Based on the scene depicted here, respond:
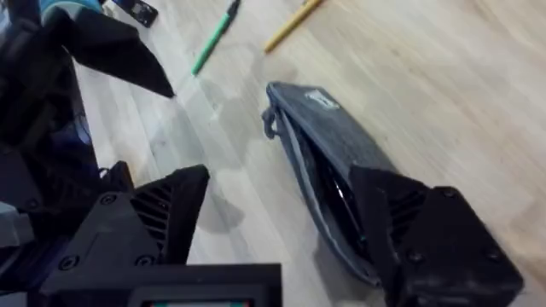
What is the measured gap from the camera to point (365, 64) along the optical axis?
14.82 inches

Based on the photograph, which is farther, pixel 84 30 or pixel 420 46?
pixel 420 46

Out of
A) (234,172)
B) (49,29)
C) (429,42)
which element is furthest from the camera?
(234,172)

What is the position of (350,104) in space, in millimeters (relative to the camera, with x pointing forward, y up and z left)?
(373, 54, -88)

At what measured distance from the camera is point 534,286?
0.832 feet

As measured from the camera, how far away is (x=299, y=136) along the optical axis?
0.951ft

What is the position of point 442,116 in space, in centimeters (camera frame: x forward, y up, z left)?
(31.9, 3.4, -16.9)

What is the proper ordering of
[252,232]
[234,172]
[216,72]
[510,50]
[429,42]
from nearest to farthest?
[510,50] < [429,42] < [252,232] < [234,172] < [216,72]

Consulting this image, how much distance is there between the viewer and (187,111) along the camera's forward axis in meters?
0.513

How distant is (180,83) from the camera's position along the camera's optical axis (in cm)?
54.0

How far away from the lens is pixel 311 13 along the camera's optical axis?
0.436 meters

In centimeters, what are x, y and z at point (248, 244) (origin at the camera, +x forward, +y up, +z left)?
(39.3, -12.0, 3.5)

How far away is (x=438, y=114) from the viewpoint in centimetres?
32.2

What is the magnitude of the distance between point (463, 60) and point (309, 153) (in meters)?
0.193

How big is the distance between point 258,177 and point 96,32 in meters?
0.238

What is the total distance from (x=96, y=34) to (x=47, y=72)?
0.051m

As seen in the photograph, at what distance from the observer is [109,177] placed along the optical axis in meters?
0.548

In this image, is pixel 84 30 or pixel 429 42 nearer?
pixel 84 30

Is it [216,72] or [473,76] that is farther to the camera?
[216,72]

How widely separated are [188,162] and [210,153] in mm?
42

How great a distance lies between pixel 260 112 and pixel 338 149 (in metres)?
0.193

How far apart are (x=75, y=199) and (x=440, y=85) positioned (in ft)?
1.183

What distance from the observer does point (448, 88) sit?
1.060 feet
